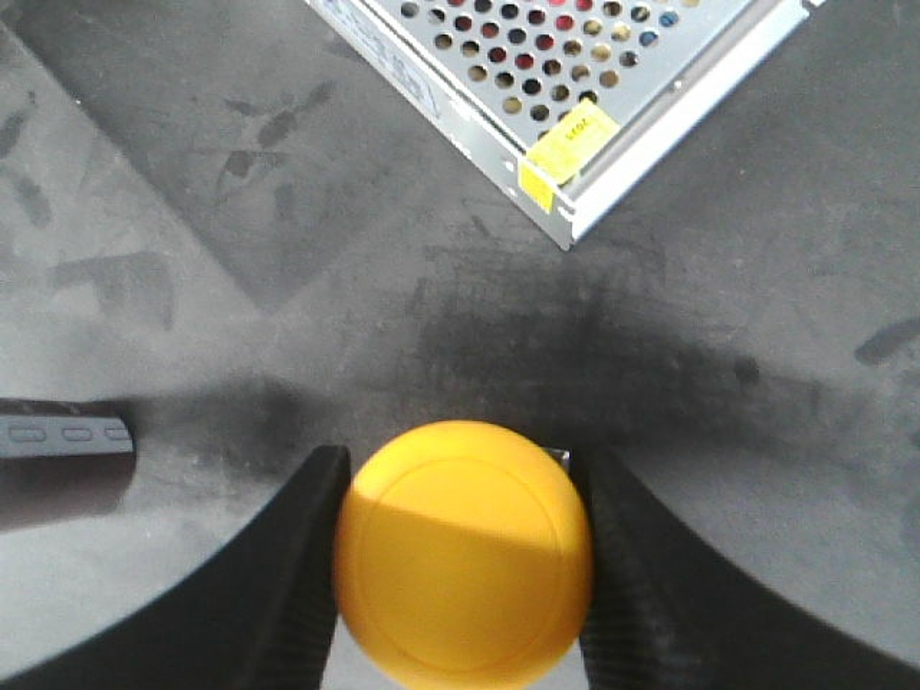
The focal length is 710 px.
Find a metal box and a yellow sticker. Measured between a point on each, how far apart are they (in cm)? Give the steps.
Metal box: pixel (496, 71), depth ≈ 15.7 cm
Yellow sticker: pixel (577, 140), depth ≈ 15.2 cm
Offset across the image ≈ 2.4 cm
Depth offset = 15.7 - 15.2 = 0.5 cm
Distance = √(offset across the image² + depth offset²) = √(2.4² + 0.5²) = 2.5 cm
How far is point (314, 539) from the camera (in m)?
0.090
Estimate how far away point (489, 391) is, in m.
0.184
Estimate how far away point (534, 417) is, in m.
0.182
